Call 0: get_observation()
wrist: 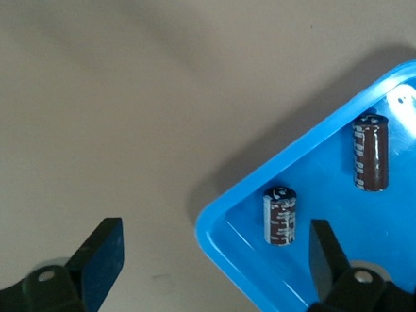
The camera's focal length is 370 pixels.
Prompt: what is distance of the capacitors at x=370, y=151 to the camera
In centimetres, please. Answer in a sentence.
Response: It's about 30.4 cm away.

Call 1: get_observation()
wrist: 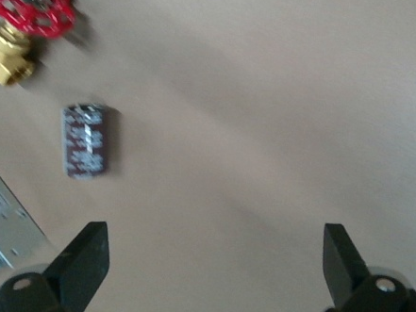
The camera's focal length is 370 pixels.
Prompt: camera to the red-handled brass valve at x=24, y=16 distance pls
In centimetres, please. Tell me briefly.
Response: 21.2 cm, roughly.

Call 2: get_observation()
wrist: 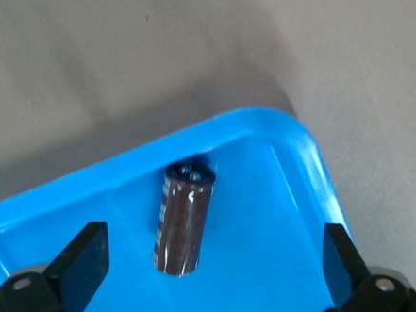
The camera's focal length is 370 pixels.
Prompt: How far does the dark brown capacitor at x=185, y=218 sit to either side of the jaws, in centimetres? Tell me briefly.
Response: From here, 2.0 cm to the left.

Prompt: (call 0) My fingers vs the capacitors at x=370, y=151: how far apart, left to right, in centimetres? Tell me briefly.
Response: 12.0 cm to the right, more or less.

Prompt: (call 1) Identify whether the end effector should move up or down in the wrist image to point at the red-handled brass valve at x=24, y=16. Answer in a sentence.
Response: Shift up, then it points at the red-handled brass valve at x=24, y=16.

